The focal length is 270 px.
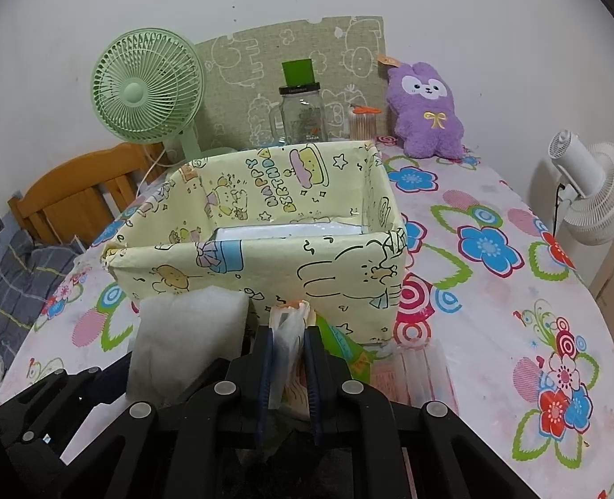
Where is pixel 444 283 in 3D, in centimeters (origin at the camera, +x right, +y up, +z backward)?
(12.2, -2.8, -22.1)

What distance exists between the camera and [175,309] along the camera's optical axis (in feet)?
0.462

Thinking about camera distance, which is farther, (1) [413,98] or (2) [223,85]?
(2) [223,85]

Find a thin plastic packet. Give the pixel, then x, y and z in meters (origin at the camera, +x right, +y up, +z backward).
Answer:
[289,330], at (-0.008, -0.036, -0.119)

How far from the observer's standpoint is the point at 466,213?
0.299m

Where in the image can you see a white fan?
(590, 193)

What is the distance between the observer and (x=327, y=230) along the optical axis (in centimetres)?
27.7

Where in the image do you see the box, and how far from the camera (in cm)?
(333, 267), 13.4 cm

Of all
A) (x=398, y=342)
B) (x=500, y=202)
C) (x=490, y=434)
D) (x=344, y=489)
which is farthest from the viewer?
(x=500, y=202)

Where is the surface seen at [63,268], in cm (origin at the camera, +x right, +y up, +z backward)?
(-80.3, -4.8, -64.0)

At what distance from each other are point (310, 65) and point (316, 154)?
262mm

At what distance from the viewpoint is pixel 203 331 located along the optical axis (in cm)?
13.3

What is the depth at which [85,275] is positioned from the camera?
30.2 cm

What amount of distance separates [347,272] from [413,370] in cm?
9.3

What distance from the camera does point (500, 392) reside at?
0.443 ft

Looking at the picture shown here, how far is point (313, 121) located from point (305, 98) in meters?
0.043

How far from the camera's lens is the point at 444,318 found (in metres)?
0.192

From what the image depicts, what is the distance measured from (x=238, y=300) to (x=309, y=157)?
0.159 meters

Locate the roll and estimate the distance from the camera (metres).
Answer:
[191,334], 0.131 metres

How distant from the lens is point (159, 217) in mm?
213

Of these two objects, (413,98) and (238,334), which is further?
(413,98)
